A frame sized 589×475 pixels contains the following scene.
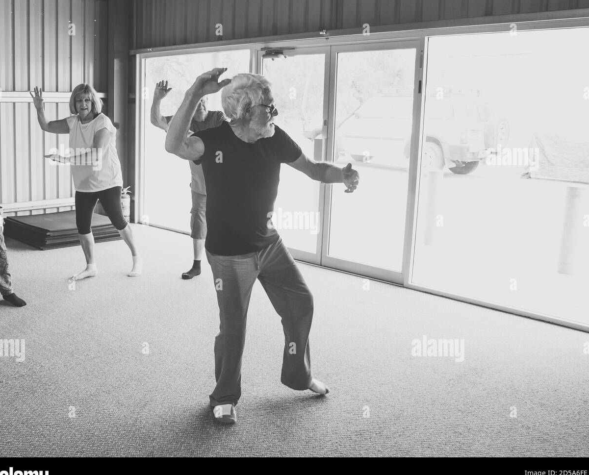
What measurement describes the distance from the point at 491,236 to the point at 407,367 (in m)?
3.57

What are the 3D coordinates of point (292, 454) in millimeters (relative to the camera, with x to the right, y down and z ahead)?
(-9, 980, 2890)

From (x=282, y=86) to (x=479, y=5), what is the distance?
95.0 inches

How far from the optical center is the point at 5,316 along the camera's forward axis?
4666 millimetres

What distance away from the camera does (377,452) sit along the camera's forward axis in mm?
2912

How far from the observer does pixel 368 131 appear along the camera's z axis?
6169mm

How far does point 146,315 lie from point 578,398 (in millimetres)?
2974

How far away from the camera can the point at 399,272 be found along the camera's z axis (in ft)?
19.2

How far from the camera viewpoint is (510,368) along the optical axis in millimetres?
3980

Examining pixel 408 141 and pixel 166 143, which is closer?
pixel 166 143

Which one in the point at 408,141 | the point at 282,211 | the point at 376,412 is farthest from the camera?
the point at 282,211

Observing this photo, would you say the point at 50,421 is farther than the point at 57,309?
No

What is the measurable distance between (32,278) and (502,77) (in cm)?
504

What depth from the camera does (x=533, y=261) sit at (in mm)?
6541

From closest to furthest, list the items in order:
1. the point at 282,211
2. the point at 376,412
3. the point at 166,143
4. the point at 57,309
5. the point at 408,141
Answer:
the point at 166,143, the point at 376,412, the point at 57,309, the point at 408,141, the point at 282,211

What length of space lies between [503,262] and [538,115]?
61.3 inches

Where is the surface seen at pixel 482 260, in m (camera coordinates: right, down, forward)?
(1.95, 0.24, 6.68)

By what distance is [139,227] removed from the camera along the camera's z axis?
8.22 meters

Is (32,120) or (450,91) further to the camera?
(32,120)

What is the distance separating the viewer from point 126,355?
402cm

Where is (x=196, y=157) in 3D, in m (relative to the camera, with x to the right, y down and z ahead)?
(-0.44, -0.36, 2.90)

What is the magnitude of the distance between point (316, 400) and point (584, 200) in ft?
12.7

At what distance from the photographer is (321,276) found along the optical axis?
20.0 ft
